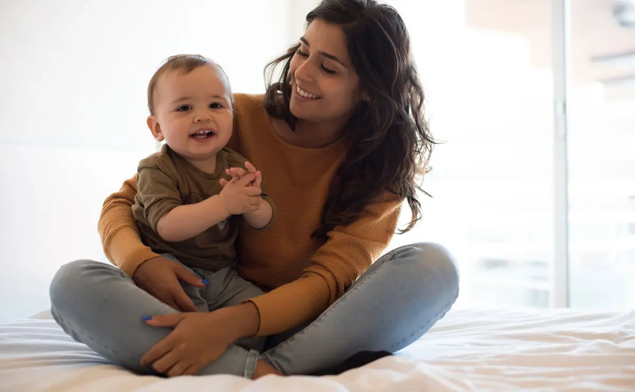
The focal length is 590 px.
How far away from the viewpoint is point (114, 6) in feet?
7.36

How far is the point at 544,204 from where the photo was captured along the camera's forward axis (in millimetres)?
2787

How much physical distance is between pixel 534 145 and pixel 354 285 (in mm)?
1981

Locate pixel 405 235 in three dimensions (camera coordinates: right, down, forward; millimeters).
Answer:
(491, 221, 3295)

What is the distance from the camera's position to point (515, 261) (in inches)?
116

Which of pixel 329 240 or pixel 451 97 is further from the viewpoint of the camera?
pixel 451 97

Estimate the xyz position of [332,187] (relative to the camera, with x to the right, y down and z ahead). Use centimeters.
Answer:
(4, -2, 141)

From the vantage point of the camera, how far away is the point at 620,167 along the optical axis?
8.43ft

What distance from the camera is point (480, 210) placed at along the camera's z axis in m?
3.04

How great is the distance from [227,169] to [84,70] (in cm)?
130

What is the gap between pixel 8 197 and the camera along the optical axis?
5.88 ft

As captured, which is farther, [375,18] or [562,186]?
[562,186]

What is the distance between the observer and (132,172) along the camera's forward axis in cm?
240

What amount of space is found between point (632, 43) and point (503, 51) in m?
0.61

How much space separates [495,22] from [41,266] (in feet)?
7.82

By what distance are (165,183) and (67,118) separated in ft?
3.50

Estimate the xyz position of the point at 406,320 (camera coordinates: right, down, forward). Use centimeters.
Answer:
(17, 23, 111)

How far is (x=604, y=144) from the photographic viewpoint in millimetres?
2623

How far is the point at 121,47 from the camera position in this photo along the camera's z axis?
89.7 inches

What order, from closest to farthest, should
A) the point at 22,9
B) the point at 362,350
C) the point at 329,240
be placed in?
the point at 362,350 < the point at 329,240 < the point at 22,9

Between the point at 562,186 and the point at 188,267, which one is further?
the point at 562,186

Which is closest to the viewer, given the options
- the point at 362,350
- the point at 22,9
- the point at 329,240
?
the point at 362,350

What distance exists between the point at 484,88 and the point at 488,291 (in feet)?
3.42
